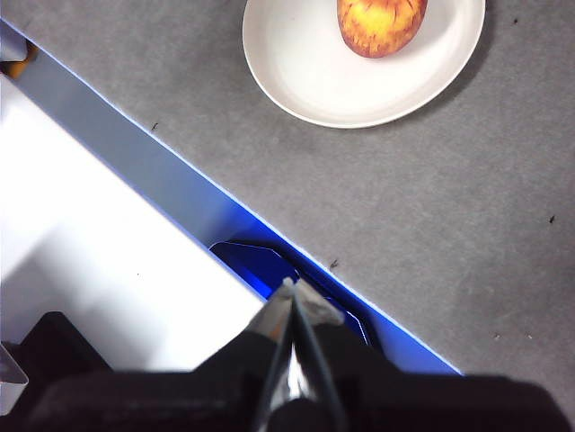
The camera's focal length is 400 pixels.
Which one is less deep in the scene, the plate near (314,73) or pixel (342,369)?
I'd say pixel (342,369).
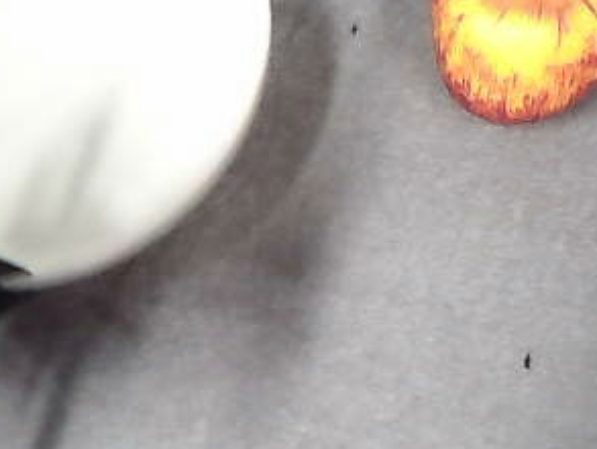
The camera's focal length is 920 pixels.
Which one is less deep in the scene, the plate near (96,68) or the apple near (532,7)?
I'd say the apple.
